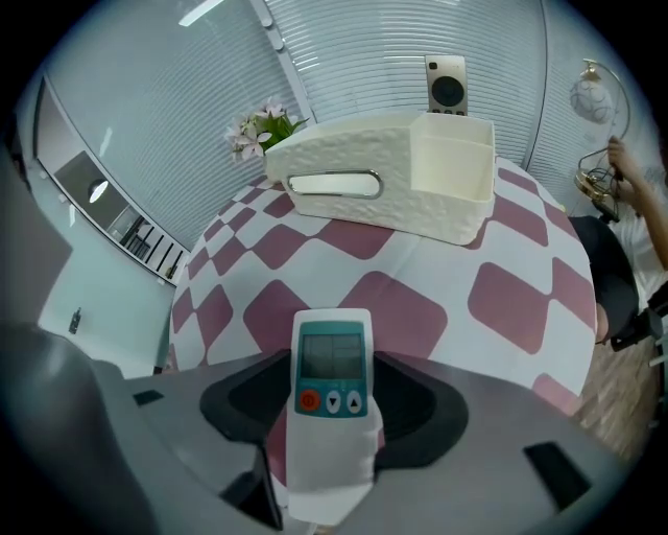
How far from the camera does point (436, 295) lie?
118 millimetres

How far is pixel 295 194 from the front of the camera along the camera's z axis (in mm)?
201

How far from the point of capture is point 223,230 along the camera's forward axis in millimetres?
313

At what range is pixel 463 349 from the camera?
0.090 m

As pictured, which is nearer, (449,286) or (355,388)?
(355,388)

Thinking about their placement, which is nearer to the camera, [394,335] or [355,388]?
[355,388]

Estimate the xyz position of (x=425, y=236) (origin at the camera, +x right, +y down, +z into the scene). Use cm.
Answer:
(9.5, -3.8, 14.9)

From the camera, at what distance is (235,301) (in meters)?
0.181

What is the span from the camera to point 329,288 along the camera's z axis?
15.1cm

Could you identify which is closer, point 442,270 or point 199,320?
point 442,270

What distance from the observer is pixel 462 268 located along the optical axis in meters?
0.122

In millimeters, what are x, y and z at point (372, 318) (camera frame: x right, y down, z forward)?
(31, 37, 125)

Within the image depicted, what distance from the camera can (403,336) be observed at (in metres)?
0.110

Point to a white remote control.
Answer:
[332, 359]

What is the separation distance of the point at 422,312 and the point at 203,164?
34.19 inches

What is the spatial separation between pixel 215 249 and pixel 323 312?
0.294m

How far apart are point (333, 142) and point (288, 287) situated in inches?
5.84

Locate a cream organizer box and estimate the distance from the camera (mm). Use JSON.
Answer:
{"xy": [386, 178], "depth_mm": 120}

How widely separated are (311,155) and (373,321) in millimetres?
167
